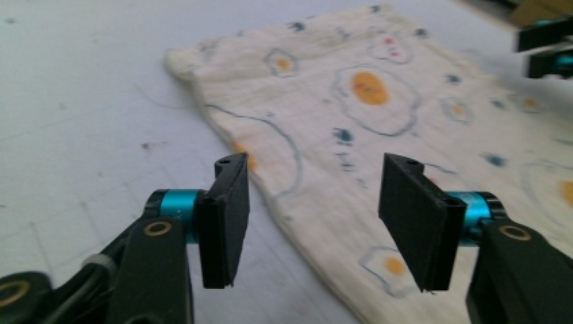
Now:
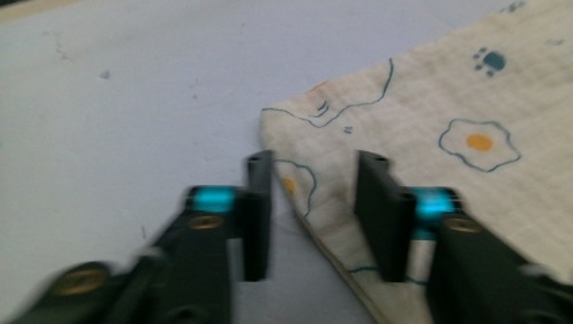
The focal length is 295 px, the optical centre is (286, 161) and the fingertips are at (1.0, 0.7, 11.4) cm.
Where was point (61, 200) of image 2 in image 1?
out of view
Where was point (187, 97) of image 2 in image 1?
[87, 43]
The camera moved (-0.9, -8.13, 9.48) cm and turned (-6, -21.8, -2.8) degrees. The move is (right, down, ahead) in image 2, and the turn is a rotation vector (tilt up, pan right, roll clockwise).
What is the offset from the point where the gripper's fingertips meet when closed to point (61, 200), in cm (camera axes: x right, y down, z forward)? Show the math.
Match in image 1: out of view, so can't triangulate
Estimated depth: about 12.3 cm
Right of the camera = (x - centre x) * depth / focal length = (61 - 286) * 12.3 / 295 = -9.4 cm
Down from the camera = (y - centre y) * depth / focal length = (200 - 161) * 12.3 / 295 = 1.6 cm
From the fingertips = (right, down, depth) - fingertips = (-9.4, 1.6, 12.3) - (1.0, 0.7, 11.4) = (-10.4, 0.9, 0.9) cm
Would the fingertips close on that exact spot? no
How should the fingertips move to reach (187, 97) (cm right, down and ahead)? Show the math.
Match in image 1: (87, 43)
Lens distortion: small
Without the rotation = (87, 43) rotated by (6, 21.8, 2.8) degrees = (223, 21)
Shift in y = 21 - 97 = -76 px
Pixels from centre = 21 - 161 = -140 px
Depth = (focal length * move down - pixels from centre * move ahead) / shift = (295 * (-8.13) - (-140) * 9.48) / (-76) = (-2398.35 - (-1327.2)) / (-76) = -1071.15 / (-76) = 14.1 cm
Right of the camera = (x - centre x) * depth / focal length = (187 - 286) * 14.1 / 295 = -4.7 cm
Down from the camera = (y - centre y) * depth / focal length = (97 - 161) * 14.1 / 295 = -3.1 cm
From the fingertips = (right, down, depth) - fingertips = (-4.7, -3.1, 14.1) - (1.0, 0.7, 11.4) = (-5.7, -3.8, 2.7) cm
Would the fingertips close on that exact spot? no
